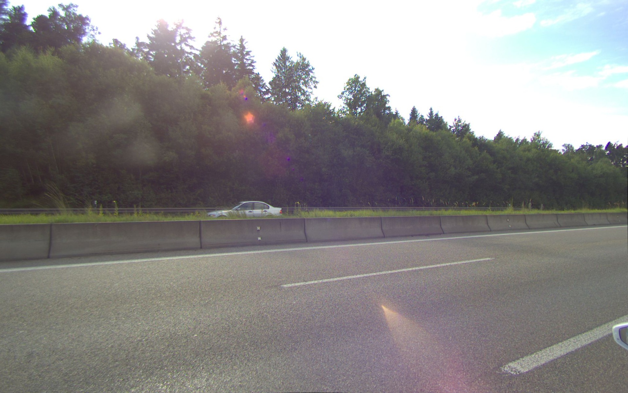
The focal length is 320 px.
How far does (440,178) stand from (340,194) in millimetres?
18603

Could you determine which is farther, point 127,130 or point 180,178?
point 180,178

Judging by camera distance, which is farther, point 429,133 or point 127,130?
point 429,133

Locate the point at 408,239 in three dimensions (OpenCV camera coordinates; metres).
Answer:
(3.34, 1.41, 11.73)

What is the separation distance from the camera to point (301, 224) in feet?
37.2

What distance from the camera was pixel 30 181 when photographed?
25.7 metres

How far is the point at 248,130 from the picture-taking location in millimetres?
31067

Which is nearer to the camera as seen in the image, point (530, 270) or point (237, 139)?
point (530, 270)

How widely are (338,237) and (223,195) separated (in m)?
22.3

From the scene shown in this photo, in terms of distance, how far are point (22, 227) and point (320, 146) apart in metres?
30.7

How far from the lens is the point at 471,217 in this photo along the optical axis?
16.0m

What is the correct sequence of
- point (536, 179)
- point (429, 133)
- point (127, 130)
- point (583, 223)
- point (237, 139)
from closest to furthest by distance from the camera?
point (583, 223)
point (127, 130)
point (237, 139)
point (429, 133)
point (536, 179)

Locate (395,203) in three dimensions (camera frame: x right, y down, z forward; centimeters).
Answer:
(1040, 54, 4210)

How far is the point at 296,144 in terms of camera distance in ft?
129

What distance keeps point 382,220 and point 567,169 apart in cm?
6700

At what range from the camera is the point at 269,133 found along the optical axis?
33489mm

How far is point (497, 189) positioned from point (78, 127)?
56.9m

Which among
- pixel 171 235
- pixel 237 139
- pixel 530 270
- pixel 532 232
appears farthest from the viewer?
pixel 237 139

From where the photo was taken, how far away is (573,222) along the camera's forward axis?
20.7 meters

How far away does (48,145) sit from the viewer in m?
27.5

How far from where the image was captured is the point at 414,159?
41.6 metres

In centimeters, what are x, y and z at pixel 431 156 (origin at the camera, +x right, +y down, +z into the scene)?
(1671, -598, 4666)

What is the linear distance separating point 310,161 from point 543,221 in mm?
23908
